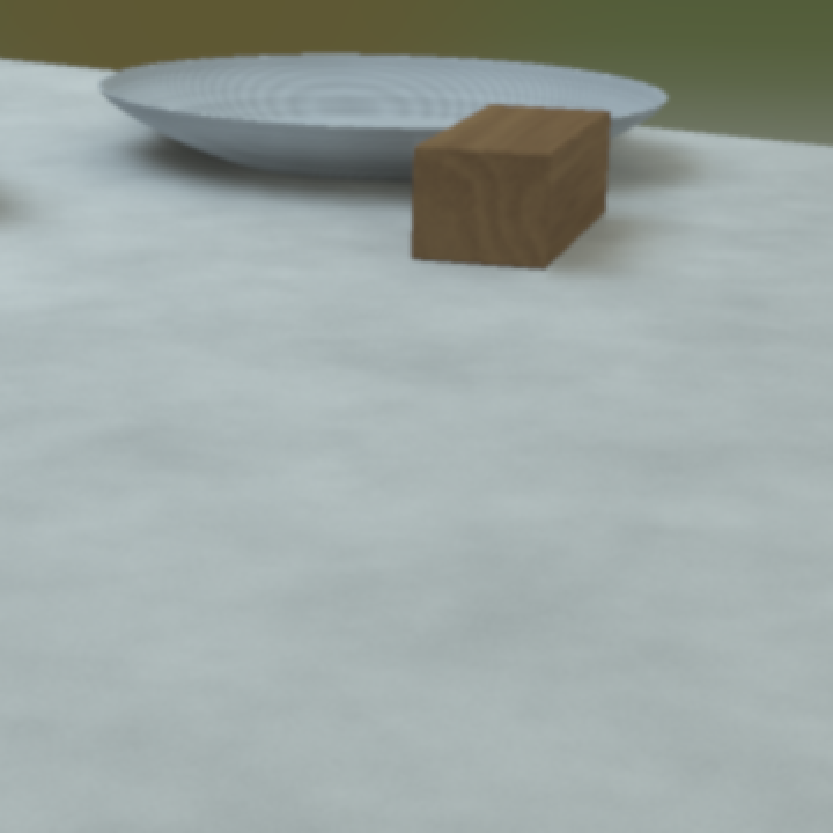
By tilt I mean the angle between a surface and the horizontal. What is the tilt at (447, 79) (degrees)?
34°
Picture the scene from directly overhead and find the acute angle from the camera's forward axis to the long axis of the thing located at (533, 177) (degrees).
14°
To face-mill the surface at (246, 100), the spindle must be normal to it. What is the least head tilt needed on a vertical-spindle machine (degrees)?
26°
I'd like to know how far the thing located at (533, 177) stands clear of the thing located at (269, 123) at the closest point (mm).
6 mm
